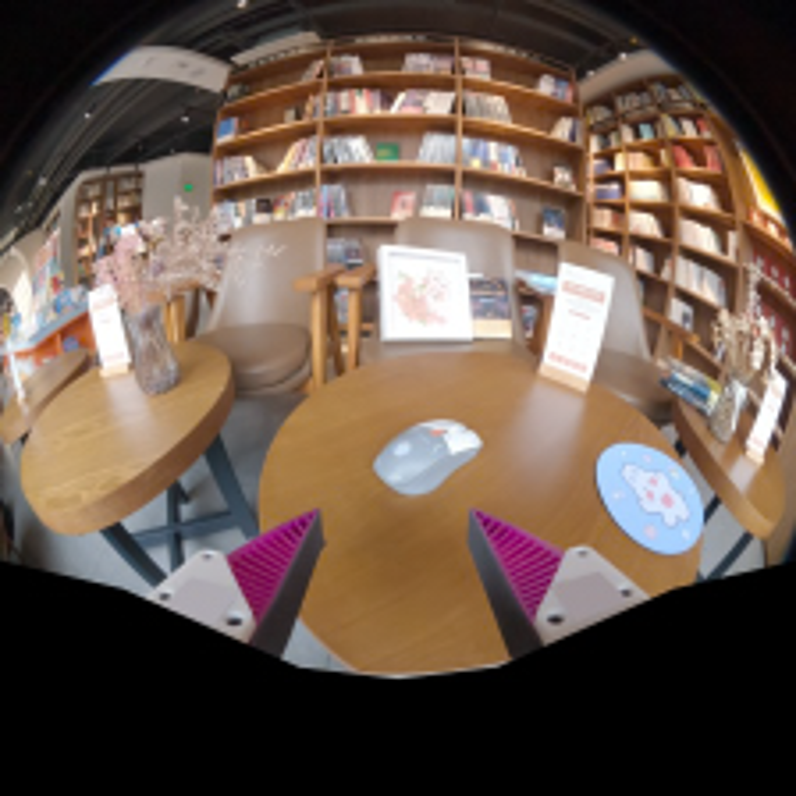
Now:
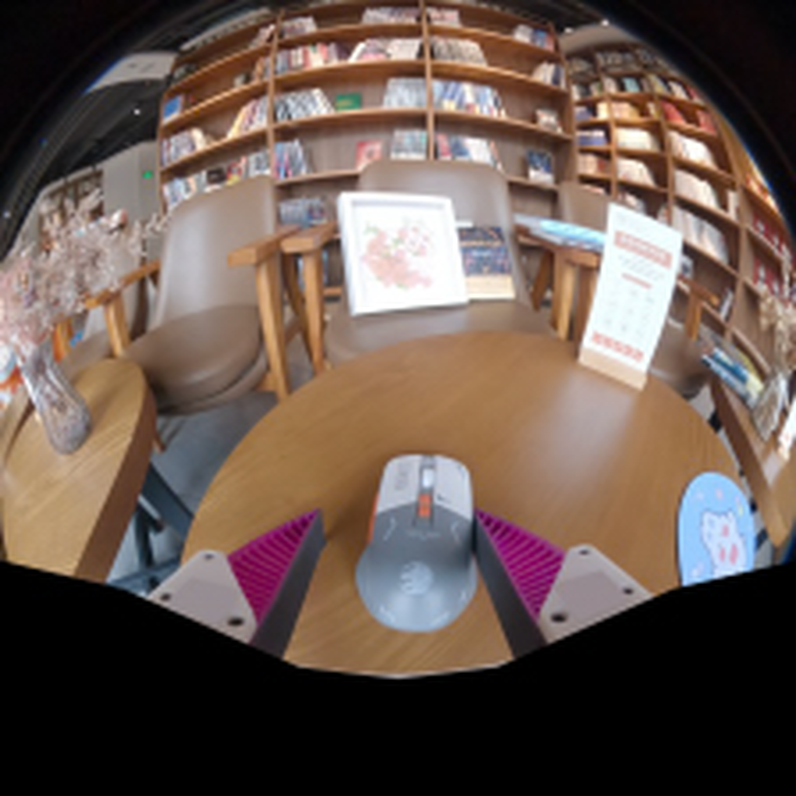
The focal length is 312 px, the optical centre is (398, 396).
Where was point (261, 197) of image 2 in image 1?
[314, 236]
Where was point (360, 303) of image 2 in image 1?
[389, 332]
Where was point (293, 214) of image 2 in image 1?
[333, 253]
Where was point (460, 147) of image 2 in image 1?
[482, 204]
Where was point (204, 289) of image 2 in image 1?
[258, 306]
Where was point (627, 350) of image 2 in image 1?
[574, 364]
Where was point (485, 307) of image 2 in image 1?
[486, 343]
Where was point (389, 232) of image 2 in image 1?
[415, 279]
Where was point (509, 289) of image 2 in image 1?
[508, 331]
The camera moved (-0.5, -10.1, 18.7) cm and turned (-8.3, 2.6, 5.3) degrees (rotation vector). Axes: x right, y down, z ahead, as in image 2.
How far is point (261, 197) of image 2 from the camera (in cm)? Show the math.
In image 1: (314, 236)
Lens distortion: too large to triangulate
Depth by eye ≈ 72.7 cm
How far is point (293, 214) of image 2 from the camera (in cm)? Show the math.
In image 1: (333, 253)
Lens distortion: too large to triangulate
Depth by eye ≈ 144.2 cm
